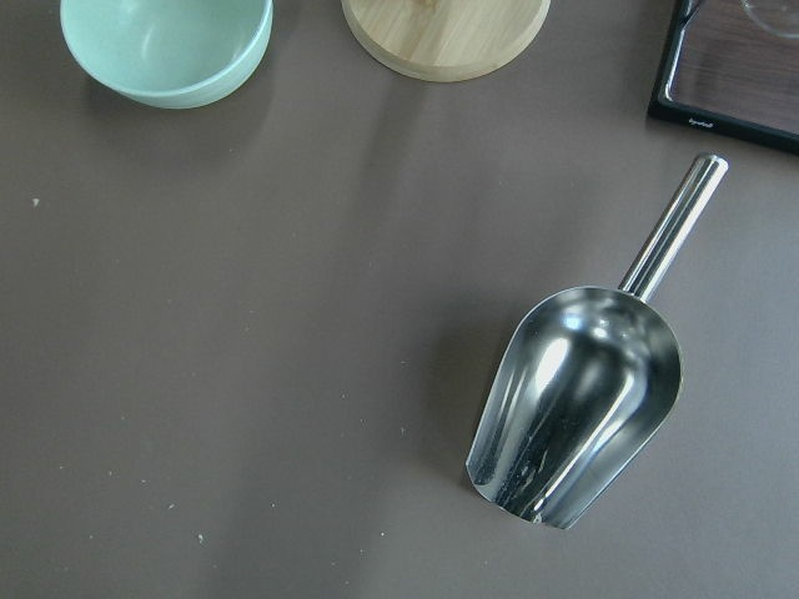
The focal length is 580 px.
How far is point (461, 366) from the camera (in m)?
0.368
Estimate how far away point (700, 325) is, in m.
0.366
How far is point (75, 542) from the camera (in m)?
0.360
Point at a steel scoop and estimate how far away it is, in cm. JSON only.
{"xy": [589, 377], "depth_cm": 34.6}
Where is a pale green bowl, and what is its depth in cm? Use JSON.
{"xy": [165, 53], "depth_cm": 40.7}
